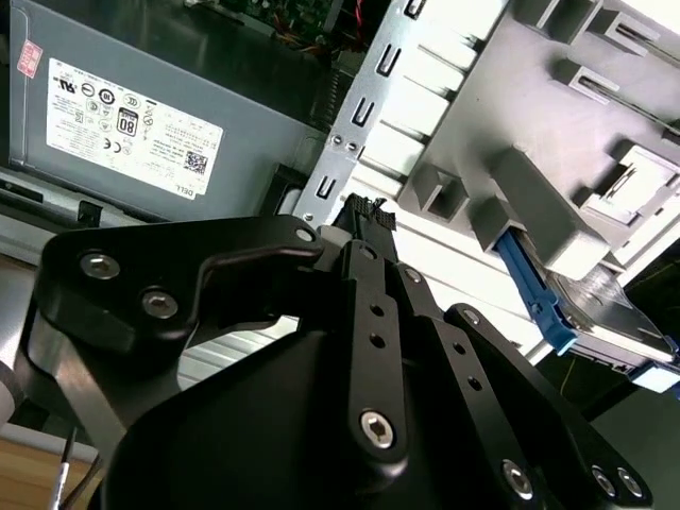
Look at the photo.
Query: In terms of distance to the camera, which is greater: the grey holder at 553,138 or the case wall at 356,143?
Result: The grey holder.
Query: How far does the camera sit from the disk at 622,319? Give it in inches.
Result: 11.4 inches.
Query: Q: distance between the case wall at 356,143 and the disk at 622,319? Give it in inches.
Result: 9.3 inches.
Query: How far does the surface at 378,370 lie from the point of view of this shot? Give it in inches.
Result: 3.0 inches.
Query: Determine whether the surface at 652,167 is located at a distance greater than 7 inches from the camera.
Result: Yes.
